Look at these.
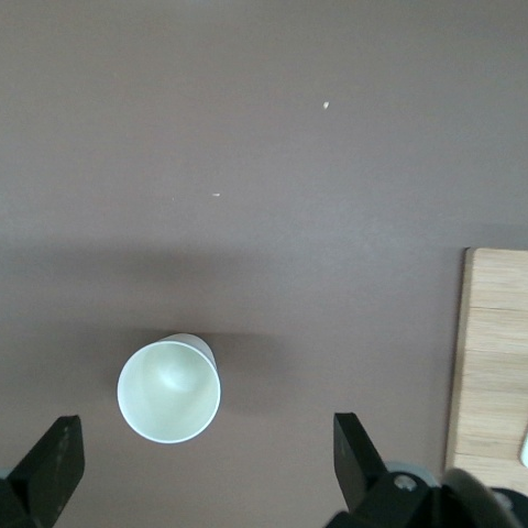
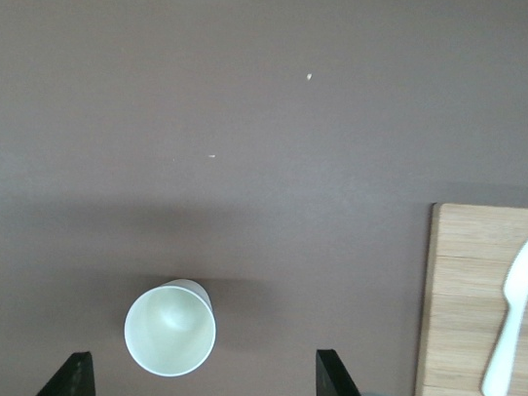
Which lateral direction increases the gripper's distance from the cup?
right
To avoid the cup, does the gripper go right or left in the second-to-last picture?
right
